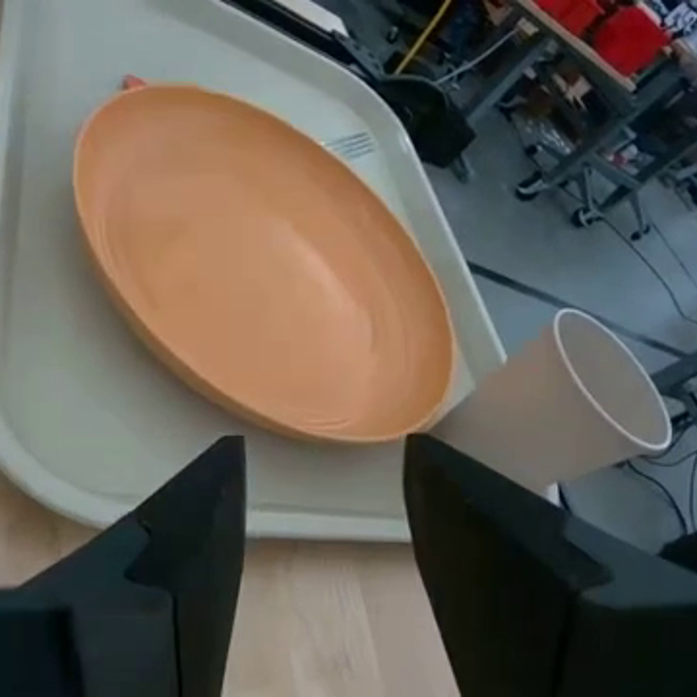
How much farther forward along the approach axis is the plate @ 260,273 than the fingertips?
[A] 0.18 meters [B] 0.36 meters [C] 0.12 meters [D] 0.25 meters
D

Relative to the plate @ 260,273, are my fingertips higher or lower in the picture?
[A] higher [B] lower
B

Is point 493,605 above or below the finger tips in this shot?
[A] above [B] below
B

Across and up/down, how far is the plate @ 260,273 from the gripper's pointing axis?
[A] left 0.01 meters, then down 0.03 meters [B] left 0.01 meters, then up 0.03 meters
A

